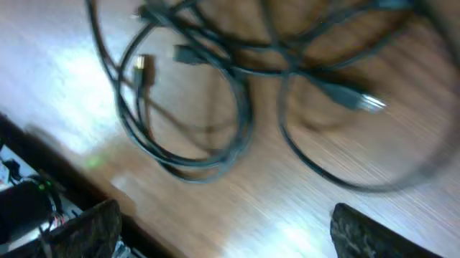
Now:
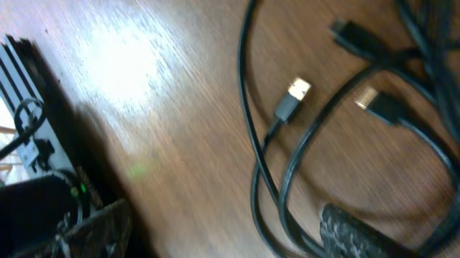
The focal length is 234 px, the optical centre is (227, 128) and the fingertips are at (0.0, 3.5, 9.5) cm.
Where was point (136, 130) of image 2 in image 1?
[75, 133]
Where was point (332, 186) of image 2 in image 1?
[187, 118]
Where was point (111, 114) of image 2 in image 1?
[50, 125]
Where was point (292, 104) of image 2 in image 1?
[139, 73]
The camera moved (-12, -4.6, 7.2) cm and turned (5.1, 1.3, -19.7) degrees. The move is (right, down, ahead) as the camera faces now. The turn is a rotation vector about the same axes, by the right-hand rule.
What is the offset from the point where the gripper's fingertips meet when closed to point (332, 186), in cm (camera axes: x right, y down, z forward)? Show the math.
In image 1: (187, 118)
Lens distortion: small
With the camera's turn undone = (187, 118) rotated by (-5.1, -1.3, 19.7) degrees = (184, 125)
Disparity in x = 184 - 332 = -148 px
Pixels from centre = 184 - 227 = -43 px
Depth = (focal length × move right - pixels from centre × move ahead) / disparity = (234 × (-12) - (-43) × 7.2) / (-148) = (-2808 - (-309.6)) / (-148) = -2498.4 / (-148) = 16.9 cm
Right of the camera = (x - centre x) × depth / focal length = (332 - 227) × 16.9 / 234 = 7.6 cm
Down from the camera = (y - centre y) × depth / focal length = (186 - 128) × 16.9 / 234 = 4.2 cm
Offset = (right, down, depth) - fingertips = (7.6, 4.2, 16.9) - (0.0, 3.5, 9.5) = (7.6, 0.7, 7.4) cm
Is that point where the fingertips would close? no
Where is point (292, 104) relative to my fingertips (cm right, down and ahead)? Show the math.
In image 1: (139, 73)
Lens distortion: small
With the camera's turn undone = (139, 73) rotated by (-5.1, -1.3, 19.7) degrees = (155, 67)
Disparity in x = 155 - 292 = -137 px
Pixels from centre = 155 - 227 = -72 px
Depth = (focal length × move right - pixels from centre × move ahead) / disparity = (234 × (-12) - (-72) × 7.2) / (-137) = (-2808 - (-518.4)) / (-137) = -2289.6 / (-137) = 16.7 cm
Right of the camera = (x - centre x) × depth / focal length = (292 - 227) × 16.7 / 234 = 4.6 cm
Down from the camera = (y - centre y) × depth / focal length = (104 - 128) × 16.7 / 234 = -1.7 cm
Offset = (right, down, depth) - fingertips = (4.6, -1.7, 16.7) - (0.0, 3.5, 9.5) = (4.6, -5.2, 7.2) cm
Is that point where the fingertips would close? no
